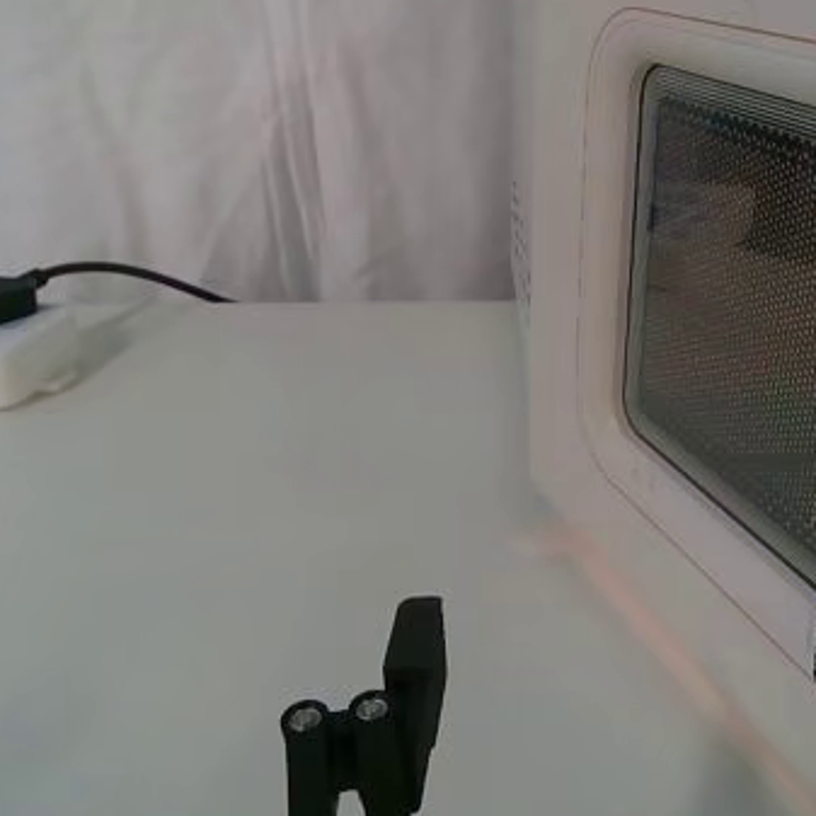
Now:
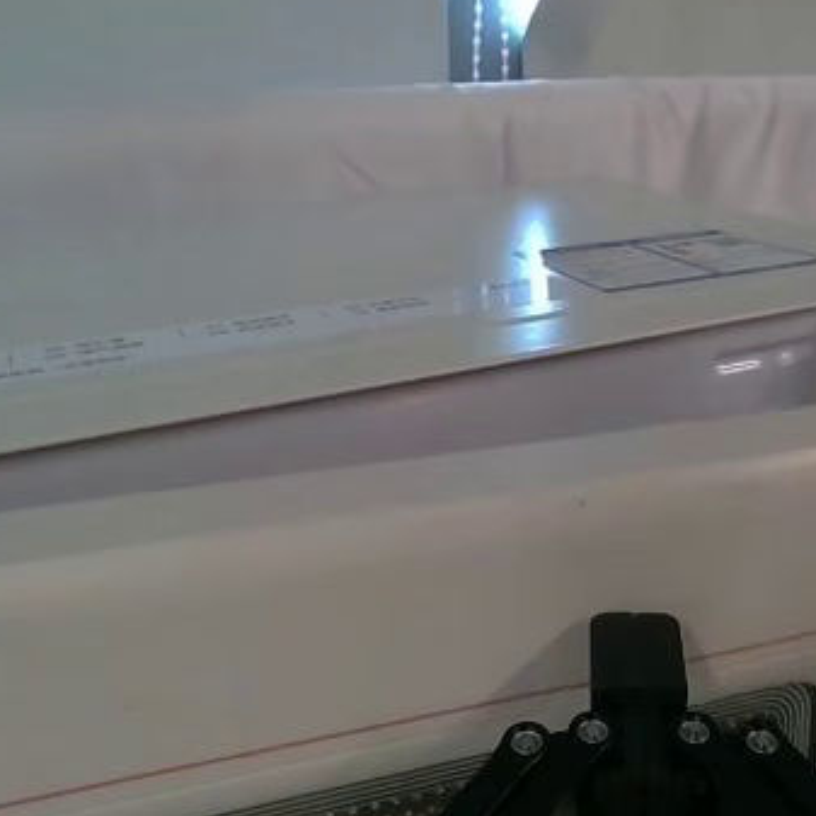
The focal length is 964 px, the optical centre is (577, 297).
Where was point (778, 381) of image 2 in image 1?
out of view
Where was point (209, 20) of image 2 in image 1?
out of view
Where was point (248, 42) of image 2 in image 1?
out of view
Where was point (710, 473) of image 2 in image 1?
out of view
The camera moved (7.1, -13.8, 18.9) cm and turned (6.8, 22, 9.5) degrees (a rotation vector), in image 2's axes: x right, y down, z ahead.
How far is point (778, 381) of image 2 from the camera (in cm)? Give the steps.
In image 1: out of view, so can't triangulate
Depth: about 27.5 cm
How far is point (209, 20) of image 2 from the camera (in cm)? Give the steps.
In image 1: out of view, so can't triangulate
Depth: about 67.9 cm
